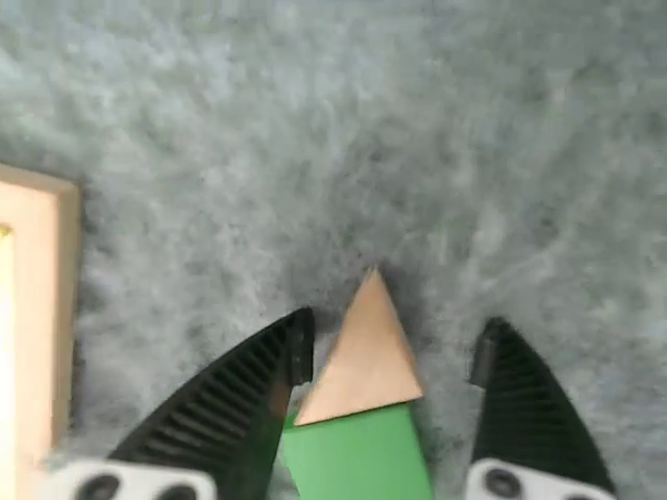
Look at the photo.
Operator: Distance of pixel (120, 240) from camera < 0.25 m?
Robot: Yes.
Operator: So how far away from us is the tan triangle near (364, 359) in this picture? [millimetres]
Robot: Approx. 113 mm.
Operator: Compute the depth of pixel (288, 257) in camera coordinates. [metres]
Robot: Approx. 0.109 m.
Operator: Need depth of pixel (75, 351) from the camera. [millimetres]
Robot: Approx. 123 mm.
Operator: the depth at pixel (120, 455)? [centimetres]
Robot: Approx. 7.8 cm.
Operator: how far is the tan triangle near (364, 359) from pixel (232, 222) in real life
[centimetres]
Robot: Approx. 4.5 cm.
